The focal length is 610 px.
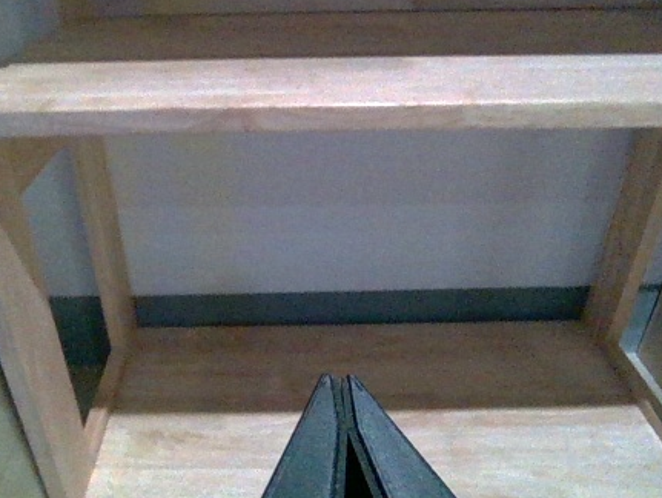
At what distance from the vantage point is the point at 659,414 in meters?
0.732

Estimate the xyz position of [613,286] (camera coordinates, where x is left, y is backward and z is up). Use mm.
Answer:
(-362, -812, -49)

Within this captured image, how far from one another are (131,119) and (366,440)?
0.331 meters

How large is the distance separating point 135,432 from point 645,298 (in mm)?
678

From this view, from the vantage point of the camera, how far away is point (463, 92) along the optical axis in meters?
0.398

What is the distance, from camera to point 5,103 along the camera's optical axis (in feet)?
1.209

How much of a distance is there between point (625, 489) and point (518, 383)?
0.163m

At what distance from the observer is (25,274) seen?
0.445 meters

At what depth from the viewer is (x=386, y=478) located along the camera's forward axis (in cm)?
7.3

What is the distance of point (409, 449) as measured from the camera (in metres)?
0.078

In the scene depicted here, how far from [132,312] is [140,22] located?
1.290 ft

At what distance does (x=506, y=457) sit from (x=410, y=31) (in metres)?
0.452

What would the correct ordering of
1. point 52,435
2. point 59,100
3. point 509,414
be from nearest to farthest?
point 59,100 < point 52,435 < point 509,414

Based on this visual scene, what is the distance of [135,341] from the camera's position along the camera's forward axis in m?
0.798

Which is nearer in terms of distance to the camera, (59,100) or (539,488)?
(59,100)

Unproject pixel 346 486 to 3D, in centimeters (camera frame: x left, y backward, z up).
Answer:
(-0.2, -8.4, -3.3)

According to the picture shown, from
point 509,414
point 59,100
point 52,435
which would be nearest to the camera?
point 59,100

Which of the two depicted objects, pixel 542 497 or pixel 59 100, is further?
pixel 542 497

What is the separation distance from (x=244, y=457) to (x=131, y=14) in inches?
18.66

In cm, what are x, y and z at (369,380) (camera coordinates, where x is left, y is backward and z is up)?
(-4.6, -75.8, -16.2)

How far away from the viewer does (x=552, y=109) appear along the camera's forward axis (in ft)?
1.273

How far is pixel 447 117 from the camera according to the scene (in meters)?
0.383
